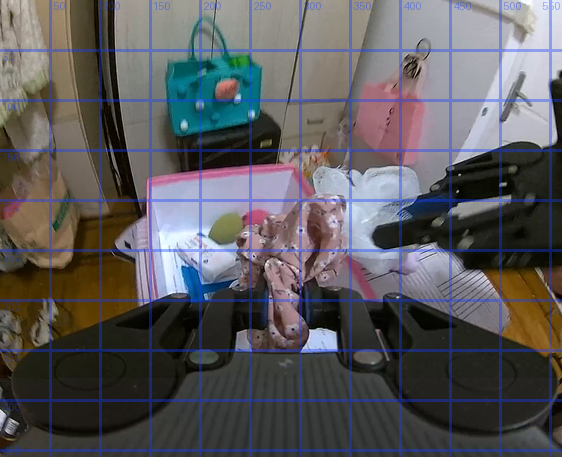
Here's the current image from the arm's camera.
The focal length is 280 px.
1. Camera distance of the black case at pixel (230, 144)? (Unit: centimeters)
The distance between the lens and the black case at pixel (230, 144) is 88.4 centimeters.
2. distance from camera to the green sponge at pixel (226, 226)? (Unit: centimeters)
From the lens, the green sponge at pixel (226, 226) is about 39.3 centimeters away.
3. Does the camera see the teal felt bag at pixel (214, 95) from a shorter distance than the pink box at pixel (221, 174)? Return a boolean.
False
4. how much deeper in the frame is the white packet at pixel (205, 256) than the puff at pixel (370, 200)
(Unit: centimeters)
Relative to the puff at pixel (370, 200), the white packet at pixel (205, 256) is further back by 17.4 centimeters.
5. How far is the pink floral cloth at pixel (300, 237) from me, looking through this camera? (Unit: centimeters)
The pink floral cloth at pixel (300, 237) lies at roughly 13.3 centimeters from the camera.
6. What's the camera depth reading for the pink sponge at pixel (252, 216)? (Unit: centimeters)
The pink sponge at pixel (252, 216) sits 39.1 centimeters from the camera.
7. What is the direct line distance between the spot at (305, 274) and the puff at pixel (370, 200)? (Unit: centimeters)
Measured point to point, the spot at (305, 274) and the puff at pixel (370, 200) are 7.9 centimeters apart.
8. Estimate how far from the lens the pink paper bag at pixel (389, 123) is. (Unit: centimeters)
The distance between the lens and the pink paper bag at pixel (389, 123) is 100.0 centimeters.
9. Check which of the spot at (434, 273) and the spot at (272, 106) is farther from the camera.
Of the spot at (434, 273) and the spot at (272, 106), the one with the larger depth is the spot at (272, 106).
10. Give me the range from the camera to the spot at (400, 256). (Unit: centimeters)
Along the camera's viewing axis, the spot at (400, 256) is 17.8 centimeters out.
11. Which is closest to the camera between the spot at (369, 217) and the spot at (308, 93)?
Comparing the spot at (369, 217) with the spot at (308, 93), the nearer to the camera is the spot at (369, 217).
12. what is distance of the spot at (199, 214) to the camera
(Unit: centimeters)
The spot at (199, 214) appears at a camera distance of 39.4 centimeters.
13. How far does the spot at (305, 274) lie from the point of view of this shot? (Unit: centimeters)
The estimated depth of the spot at (305, 274) from the camera is 12.9 centimeters.
